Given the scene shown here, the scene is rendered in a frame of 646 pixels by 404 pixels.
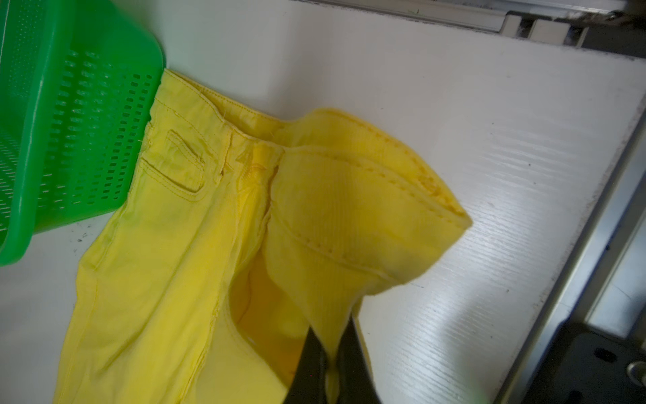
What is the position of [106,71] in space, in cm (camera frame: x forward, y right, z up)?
(19.1, -18.8, 9.9)

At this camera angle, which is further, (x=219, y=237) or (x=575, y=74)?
(x=219, y=237)

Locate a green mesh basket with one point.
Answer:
(52, 122)

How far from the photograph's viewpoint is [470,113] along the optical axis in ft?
0.53

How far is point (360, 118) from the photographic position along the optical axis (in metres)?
0.18

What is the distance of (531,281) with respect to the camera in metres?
0.15

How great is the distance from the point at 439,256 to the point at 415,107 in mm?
107

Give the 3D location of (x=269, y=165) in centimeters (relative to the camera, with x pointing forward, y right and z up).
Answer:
(18.3, -4.8, 2.4)

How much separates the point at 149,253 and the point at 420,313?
0.28 m

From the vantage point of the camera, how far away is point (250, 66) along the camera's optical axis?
213mm

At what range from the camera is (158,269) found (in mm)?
246

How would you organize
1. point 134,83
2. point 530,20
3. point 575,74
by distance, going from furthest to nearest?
1. point 134,83
2. point 530,20
3. point 575,74

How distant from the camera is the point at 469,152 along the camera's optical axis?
0.16 meters

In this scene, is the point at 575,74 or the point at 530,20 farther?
the point at 530,20

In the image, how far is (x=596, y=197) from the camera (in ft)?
0.47

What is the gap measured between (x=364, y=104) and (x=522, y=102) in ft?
0.35

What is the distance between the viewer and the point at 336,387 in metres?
0.07

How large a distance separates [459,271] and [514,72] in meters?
0.14
